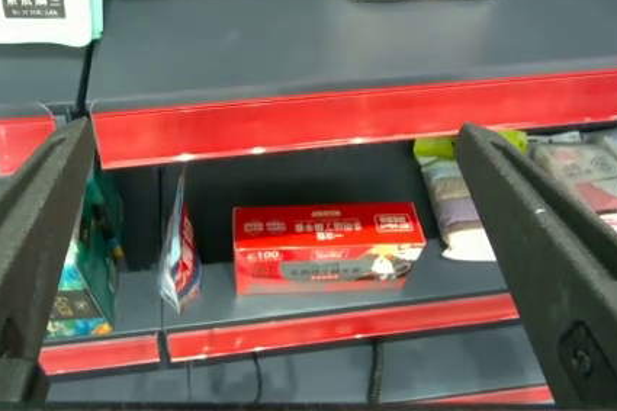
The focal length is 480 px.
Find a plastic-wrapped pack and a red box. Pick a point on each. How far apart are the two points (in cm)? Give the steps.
Plastic-wrapped pack: at (179, 263), depth ≈ 56.7 cm
Red box: at (327, 246), depth ≈ 59.0 cm
Difference across the image ≈ 18.2 cm
Depth difference = 59.0 − 56.7 = 2.3 cm
Total distance = √(difference across the image² + depth difference²) = √(18.2² + 2.3²) = 18.3 cm
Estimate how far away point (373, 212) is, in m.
0.621
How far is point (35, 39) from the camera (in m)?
0.348
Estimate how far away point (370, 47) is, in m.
0.363
